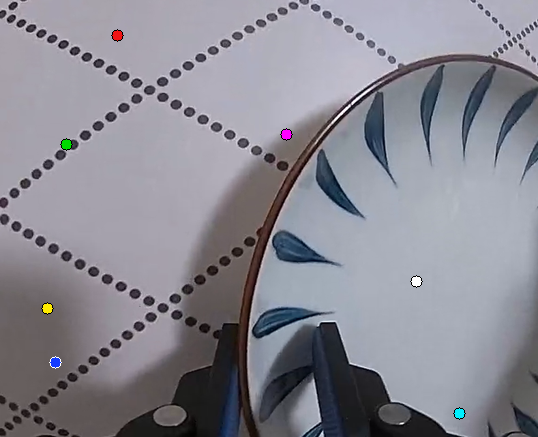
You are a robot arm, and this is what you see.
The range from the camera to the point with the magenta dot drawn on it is 13.0 centimetres.
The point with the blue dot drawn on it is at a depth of 11.3 centimetres.
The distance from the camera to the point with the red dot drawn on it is 11.7 centimetres.
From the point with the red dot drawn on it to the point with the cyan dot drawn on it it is 18.6 centimetres.
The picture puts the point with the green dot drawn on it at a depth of 11.4 centimetres.
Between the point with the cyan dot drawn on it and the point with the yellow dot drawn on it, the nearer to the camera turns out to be the point with the yellow dot drawn on it.
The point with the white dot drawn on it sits 13.6 centimetres from the camera.
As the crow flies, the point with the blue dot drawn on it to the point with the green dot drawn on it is 6.7 centimetres.
